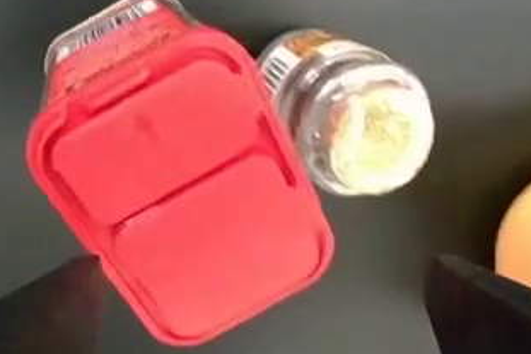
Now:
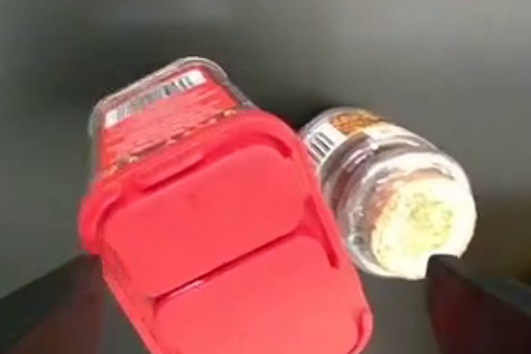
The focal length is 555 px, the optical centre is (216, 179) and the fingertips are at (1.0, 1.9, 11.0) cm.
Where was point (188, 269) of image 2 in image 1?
[142, 194]
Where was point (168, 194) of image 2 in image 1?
[114, 116]
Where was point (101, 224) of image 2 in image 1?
[48, 152]
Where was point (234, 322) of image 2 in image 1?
[194, 247]
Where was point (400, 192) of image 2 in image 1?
[354, 106]
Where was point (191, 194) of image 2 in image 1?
[138, 115]
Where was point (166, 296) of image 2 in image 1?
[122, 224]
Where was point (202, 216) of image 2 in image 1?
[151, 138]
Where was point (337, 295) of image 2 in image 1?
[296, 216]
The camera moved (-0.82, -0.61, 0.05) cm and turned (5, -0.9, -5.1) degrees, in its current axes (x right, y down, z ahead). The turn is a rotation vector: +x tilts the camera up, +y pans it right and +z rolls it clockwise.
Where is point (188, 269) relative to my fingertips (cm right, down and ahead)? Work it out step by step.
Same point in image 1: (142, 194)
Lens distortion: small
Without the rotation = (142, 194) rotated by (-5, 0.9, 5.1) degrees = (147, 236)
Shift in x = 147 - 188 = -41 px
Pixels from centre = 147 - 216 = -69 px
Depth = (focal length * move right - pixels from centre * move ahead) / shift = (555 * (-0.82) - (-69) * 0.05) / (-41) = (-455.1 - (-3.45)) / (-41) = -451.65 / (-41) = 11.0 cm
Right of the camera = (x - centre x) * depth / focal length = (188 - 216) * 11.0 / 555 = -0.6 cm
Down from the camera = (y - centre y) * depth / focal length = (269 - 179) * 11.0 / 555 = 1.8 cm
Offset = (right, down, depth) - fingertips = (-0.6, 1.8, 11.0) - (1.0, 1.9, 11.0) = (-1.6, -0.1, 0.0) cm
If I closed now, would that point be between the fingertips? yes
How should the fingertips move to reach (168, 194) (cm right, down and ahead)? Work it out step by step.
Same point in image 1: (114, 116)
Lens distortion: small
Without the rotation = (114, 116) rotated by (-5, 0.9, 5.1) degrees = (127, 156)
Shift in x = 127 - 168 = -41 px
Pixels from centre = 127 - 216 = -89 px
Depth = (focal length * move right - pixels from centre * move ahead) / shift = (555 * (-0.82) - (-89) * 0.05) / (-41) = (-455.1 - (-4.45)) / (-41) = -450.65 / (-41) = 11.0 cm
Right of the camera = (x - centre x) * depth / focal length = (168 - 216) * 11.0 / 555 = -1.0 cm
Down from the camera = (y - centre y) * depth / focal length = (194 - 179) * 11.0 / 555 = 0.3 cm
Offset = (right, down, depth) - fingertips = (-1.0, 0.3, 11.0) - (1.0, 1.9, 11.0) = (-2.0, -1.6, 0.0) cm
If I closed now, would that point be between the fingertips? maybe
